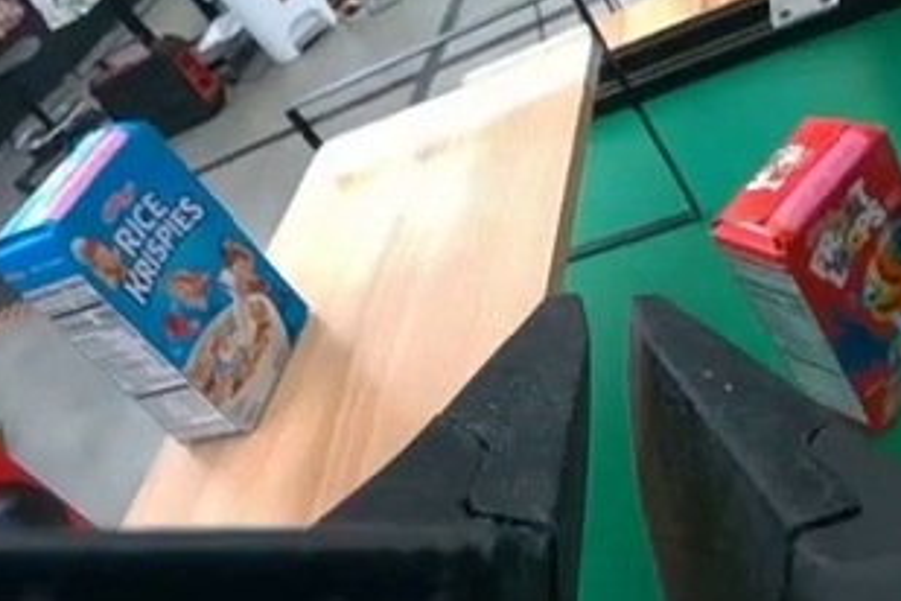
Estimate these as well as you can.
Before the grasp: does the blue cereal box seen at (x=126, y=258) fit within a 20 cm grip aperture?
Yes.
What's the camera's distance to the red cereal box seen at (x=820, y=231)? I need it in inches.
Roughly 14.6 in.
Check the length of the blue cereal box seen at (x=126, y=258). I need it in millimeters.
Roughly 129 mm.
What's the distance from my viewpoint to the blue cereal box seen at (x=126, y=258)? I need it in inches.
Roughly 14.6 in.
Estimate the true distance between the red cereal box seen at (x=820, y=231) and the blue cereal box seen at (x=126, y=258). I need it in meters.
Roughly 0.273 m.
